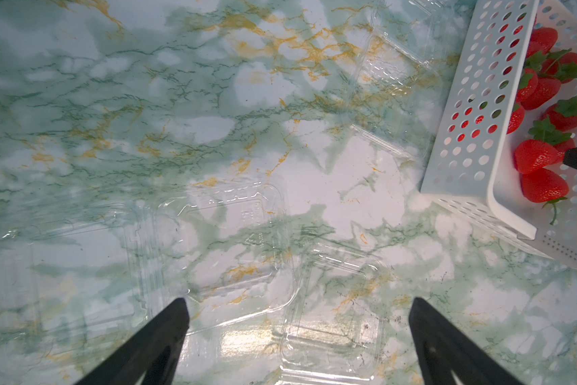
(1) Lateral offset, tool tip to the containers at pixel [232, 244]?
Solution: left 57 millimeters
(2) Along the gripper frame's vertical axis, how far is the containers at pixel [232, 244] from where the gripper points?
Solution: down 54 millimeters
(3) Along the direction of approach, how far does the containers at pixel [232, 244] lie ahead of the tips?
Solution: 100 millimeters
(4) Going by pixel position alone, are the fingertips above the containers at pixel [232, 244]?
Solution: no
